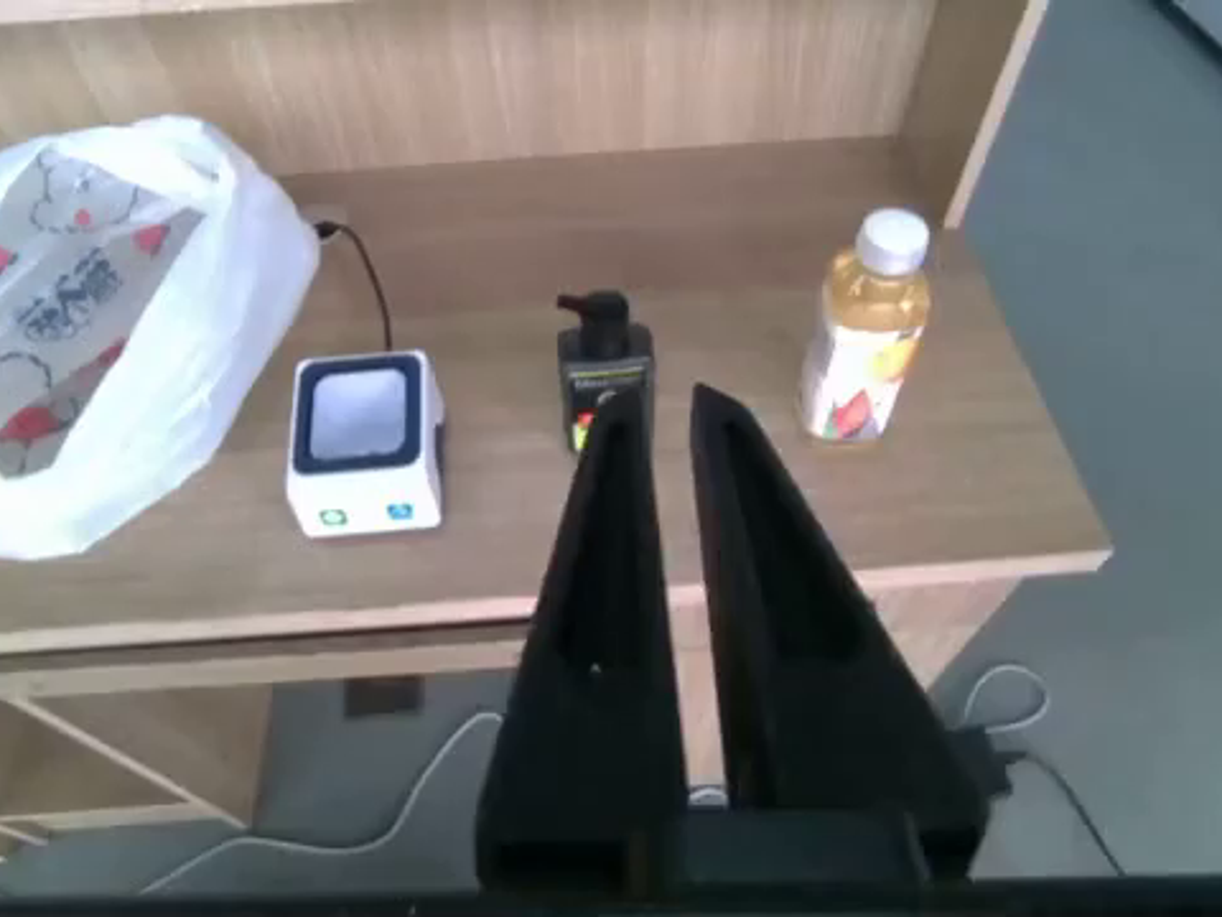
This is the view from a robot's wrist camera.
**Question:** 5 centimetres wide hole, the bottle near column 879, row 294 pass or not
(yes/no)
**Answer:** no

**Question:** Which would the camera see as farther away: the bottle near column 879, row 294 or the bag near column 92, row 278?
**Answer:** bag

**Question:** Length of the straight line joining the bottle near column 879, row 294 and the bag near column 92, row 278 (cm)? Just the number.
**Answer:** 58.3

